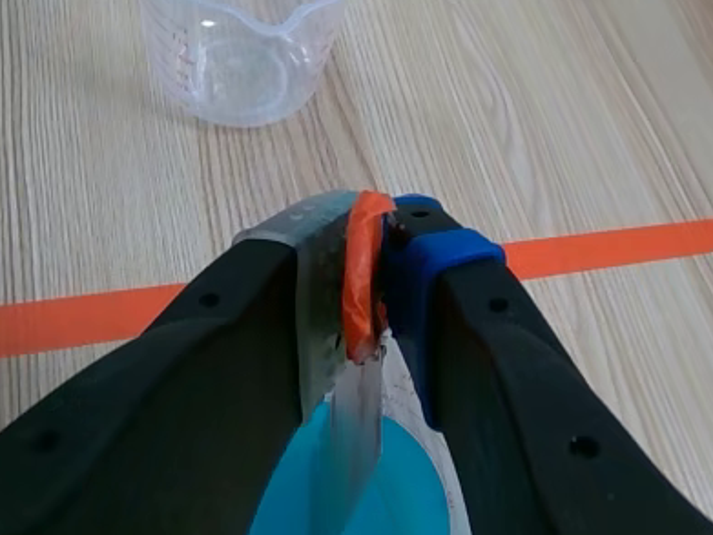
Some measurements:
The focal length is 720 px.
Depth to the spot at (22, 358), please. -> 11 in.
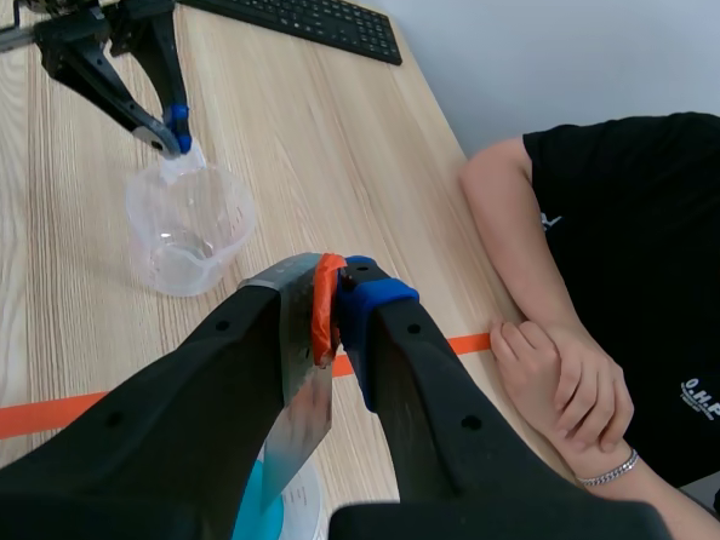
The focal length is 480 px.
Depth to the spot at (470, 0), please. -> 31 in.
